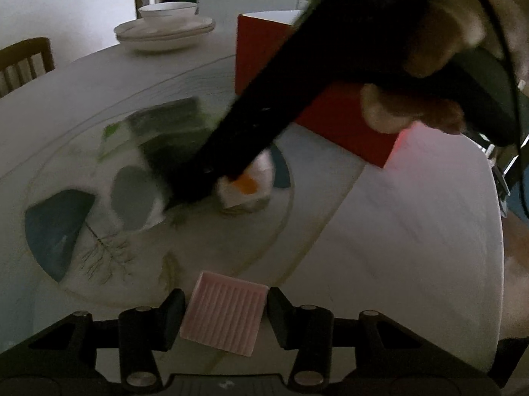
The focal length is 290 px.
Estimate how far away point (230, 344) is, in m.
0.15
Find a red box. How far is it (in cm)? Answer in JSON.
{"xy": [335, 115], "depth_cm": 26.6}
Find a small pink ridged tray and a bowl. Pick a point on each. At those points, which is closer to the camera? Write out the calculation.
Small pink ridged tray: at (225, 309), depth ≈ 15.6 cm
Bowl: at (170, 12), depth ≈ 39.4 cm
Depths: 15.6 < 39.4
Closer to the camera: small pink ridged tray
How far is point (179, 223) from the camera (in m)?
0.21
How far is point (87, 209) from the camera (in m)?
0.21
